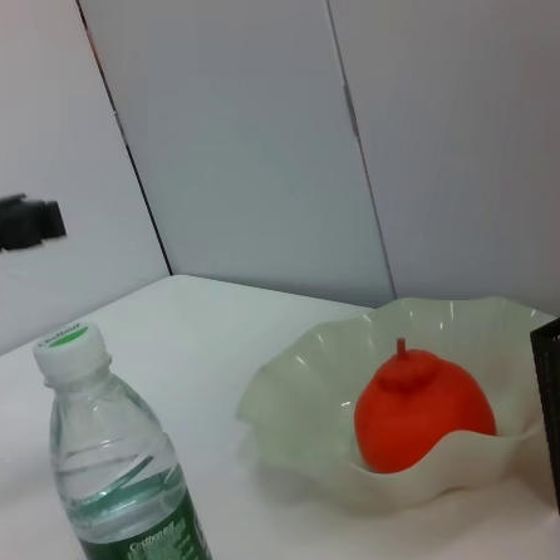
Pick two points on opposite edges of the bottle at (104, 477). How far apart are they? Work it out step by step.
Actual span ≈ 5.9 cm
Edge pixels: (58, 494), (176, 453)
Apparent span = sqrt((176 - 58)^2 + (494 - 453)^2) = 125 px
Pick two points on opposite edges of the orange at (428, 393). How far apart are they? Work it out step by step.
Actual span ≈ 7.8 cm
Edge pixels: (354, 422), (472, 377)
Apparent span = sqrt((472 - 354)^2 + (422 - 377)^2) = 126 px
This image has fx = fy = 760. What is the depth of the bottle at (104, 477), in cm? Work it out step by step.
Distance = focal length * actual span / apparent span = 760 * 5.9 / 125 = 35.9 cm
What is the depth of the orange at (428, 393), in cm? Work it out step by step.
Distance = focal length * actual span / apparent span = 760 * 7.8 / 126 = 47.0 cm
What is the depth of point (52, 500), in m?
0.582
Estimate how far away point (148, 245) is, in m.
1.037
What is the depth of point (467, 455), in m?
0.410
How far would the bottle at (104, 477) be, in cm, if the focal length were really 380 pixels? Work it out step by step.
Distance = focal length * actual span / apparent span = 380 * 5.9 / 125 = 17.9 cm
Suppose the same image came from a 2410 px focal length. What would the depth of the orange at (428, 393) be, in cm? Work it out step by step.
Distance = focal length * actual span / apparent span = 2410 * 7.8 / 126 = 149.2 cm
